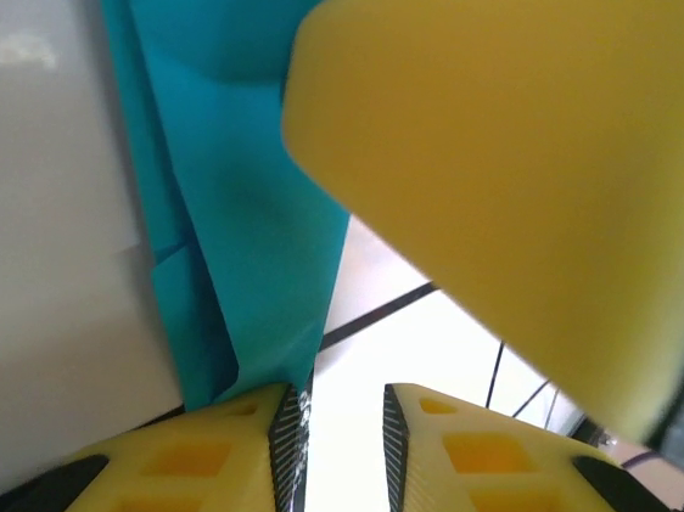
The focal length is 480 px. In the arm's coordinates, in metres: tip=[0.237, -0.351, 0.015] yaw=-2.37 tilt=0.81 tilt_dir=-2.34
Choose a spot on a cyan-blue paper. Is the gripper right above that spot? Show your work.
Cyan-blue paper: pixel (205, 10)
Where the gripper would land: (311, 384)
Offset right in the image ≈ -0.019 m
Offset up in the image ≈ 0.070 m
Image right, in the arm's axes = (cos(yaw), sin(yaw)) = (cos(-2.37), sin(-2.37)) = (-0.717, -0.697)
Image up, in the arm's axes = (-sin(yaw), cos(yaw)) = (0.697, -0.717)
Move = offset right × image right + offset up × image up = -0.019 × (-0.717, -0.697) + 0.070 × (0.697, -0.717) = (0.062, -0.037) m
New position = tip + move = (0.237, -0.351) + (0.062, -0.037) = (0.299, -0.388) m
Distance to move = √(0.062² + (-0.037)²) = 0.072 m
Lined up (within 0.02 m)? 0.072 ≥ 0.02, so no
